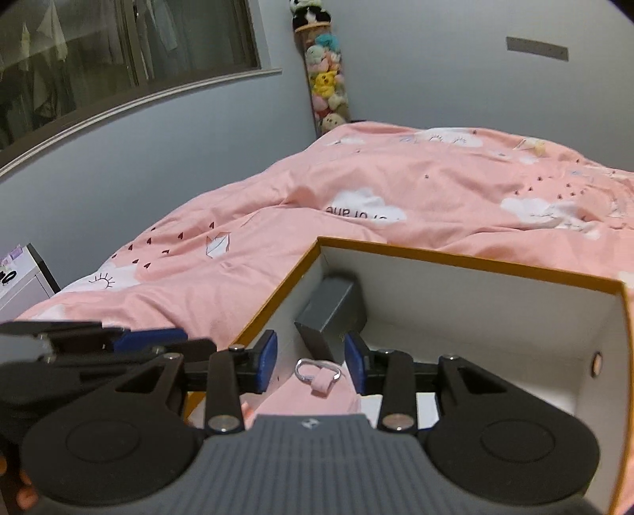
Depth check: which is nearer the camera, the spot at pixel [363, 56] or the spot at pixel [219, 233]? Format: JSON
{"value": "spot at pixel [219, 233]"}
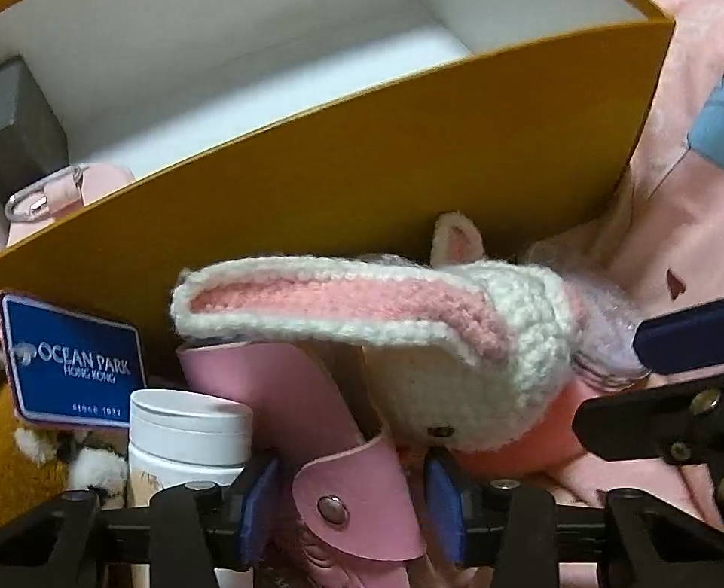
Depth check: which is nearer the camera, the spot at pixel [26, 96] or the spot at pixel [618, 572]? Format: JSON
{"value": "spot at pixel [618, 572]"}
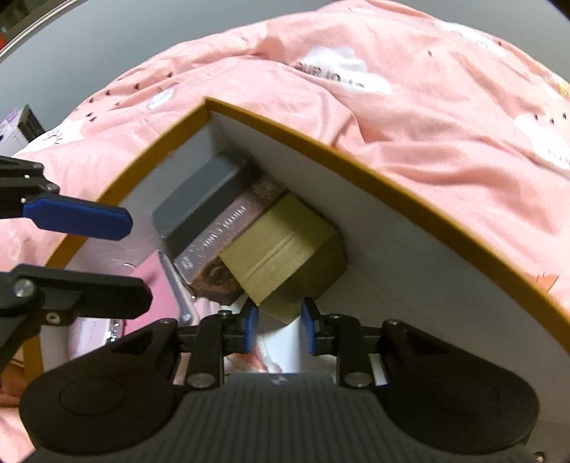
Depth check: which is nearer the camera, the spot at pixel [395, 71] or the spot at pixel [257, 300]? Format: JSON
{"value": "spot at pixel [257, 300]"}
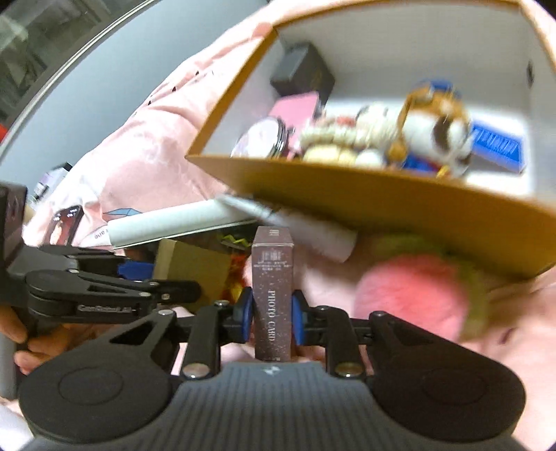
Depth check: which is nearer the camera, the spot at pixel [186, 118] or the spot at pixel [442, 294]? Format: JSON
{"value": "spot at pixel [442, 294]"}
